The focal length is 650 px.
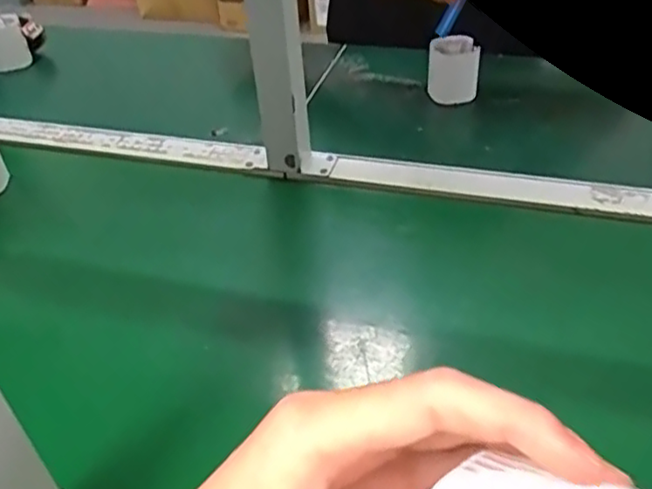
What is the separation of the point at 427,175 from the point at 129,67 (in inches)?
24.58

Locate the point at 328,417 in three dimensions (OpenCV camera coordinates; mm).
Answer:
(1, 47, 178)

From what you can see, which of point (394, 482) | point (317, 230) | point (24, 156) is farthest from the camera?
point (24, 156)

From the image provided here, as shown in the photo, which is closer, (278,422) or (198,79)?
(278,422)

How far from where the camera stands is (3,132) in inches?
31.10

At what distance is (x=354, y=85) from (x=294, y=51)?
0.228 meters

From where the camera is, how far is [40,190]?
28.68 inches

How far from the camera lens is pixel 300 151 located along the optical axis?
27.13 inches

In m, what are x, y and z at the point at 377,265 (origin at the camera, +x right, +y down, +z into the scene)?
(0.049, 0.020, 0.619)

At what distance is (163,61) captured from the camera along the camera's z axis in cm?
108.7

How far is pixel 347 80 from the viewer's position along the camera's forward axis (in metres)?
0.858

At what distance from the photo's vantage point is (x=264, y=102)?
25.69 inches

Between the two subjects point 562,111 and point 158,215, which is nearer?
point 158,215

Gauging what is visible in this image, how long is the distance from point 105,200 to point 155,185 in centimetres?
5.6

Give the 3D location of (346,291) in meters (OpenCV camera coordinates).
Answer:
(0.019, 0.043, 0.601)

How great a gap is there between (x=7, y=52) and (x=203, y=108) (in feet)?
1.035

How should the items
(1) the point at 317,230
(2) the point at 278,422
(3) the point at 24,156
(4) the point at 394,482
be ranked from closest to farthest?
(2) the point at 278,422 < (4) the point at 394,482 < (1) the point at 317,230 < (3) the point at 24,156

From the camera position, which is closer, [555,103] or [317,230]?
[317,230]

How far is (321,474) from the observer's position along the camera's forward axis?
17.5 cm

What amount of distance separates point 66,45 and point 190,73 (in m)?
0.198

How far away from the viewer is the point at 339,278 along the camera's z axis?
1.996ft

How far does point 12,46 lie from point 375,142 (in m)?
0.590

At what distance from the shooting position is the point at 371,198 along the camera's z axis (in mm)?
674
